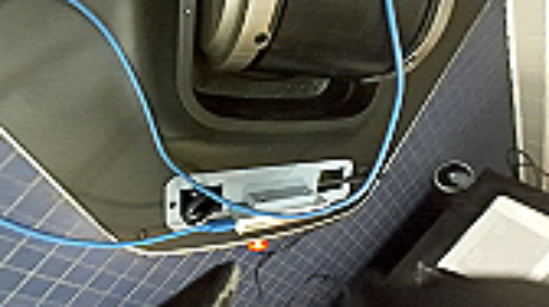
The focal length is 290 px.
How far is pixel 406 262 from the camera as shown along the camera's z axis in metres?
0.968

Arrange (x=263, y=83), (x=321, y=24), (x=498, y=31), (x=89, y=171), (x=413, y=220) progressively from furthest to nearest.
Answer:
(x=413, y=220) > (x=498, y=31) > (x=263, y=83) > (x=89, y=171) > (x=321, y=24)

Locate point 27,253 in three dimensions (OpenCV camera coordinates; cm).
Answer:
(-43.0, 16.2, 51.3)

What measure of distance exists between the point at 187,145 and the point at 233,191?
0.214 ft

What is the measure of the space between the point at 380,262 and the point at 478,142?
0.664m

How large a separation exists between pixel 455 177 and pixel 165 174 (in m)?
1.149

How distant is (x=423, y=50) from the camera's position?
9.04 inches

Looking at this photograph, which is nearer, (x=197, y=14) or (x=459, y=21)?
(x=197, y=14)

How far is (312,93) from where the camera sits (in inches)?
13.52

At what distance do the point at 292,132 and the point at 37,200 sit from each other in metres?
0.472

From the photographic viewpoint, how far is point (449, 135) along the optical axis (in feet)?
3.617

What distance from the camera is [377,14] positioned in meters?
0.193

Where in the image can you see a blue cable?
[148,115]

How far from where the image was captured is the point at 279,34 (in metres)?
0.171

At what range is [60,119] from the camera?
198mm

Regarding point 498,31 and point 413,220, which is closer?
point 498,31

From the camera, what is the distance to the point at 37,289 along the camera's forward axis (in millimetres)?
546

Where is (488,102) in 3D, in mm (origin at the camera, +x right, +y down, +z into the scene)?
(864, -234, 1154)
